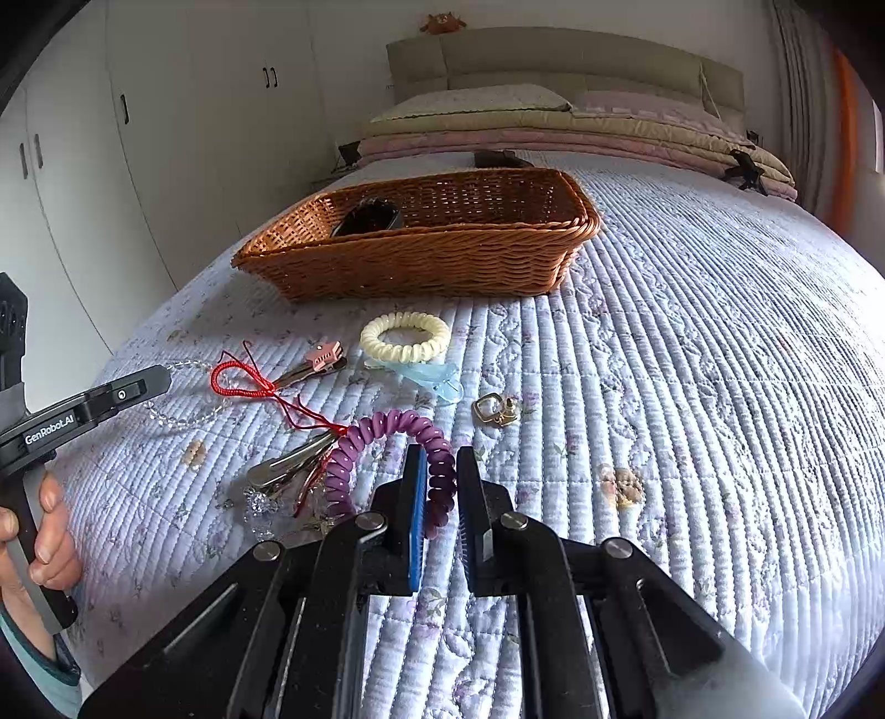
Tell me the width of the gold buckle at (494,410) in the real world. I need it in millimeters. Approx. 21 millimeters
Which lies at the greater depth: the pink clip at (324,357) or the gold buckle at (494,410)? The pink clip
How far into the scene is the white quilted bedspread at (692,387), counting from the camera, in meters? Approx. 0.157 meters
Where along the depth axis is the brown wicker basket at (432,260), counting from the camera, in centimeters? Approx. 21.6 centimeters
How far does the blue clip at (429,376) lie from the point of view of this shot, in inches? Approx. 7.1 inches
